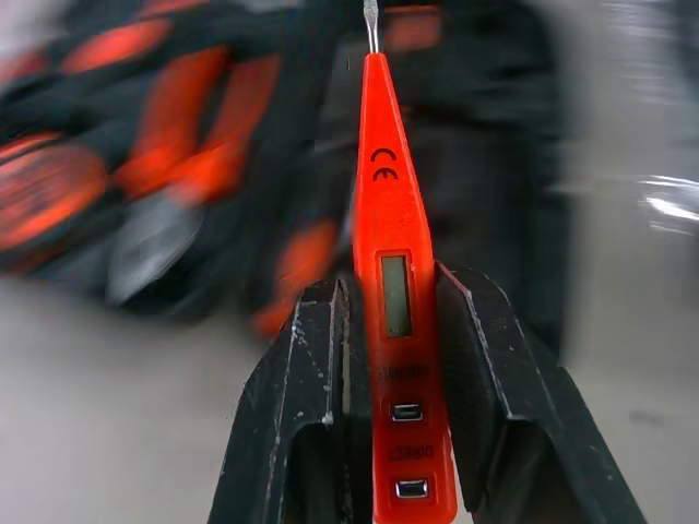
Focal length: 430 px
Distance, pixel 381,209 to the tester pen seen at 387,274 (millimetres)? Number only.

15

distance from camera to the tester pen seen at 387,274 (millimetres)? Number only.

90

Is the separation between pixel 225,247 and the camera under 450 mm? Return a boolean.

true

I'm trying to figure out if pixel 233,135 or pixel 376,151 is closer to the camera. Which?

pixel 376,151

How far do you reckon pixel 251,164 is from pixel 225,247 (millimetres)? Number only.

45

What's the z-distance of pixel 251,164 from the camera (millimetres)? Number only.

204

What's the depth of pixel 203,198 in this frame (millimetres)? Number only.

195

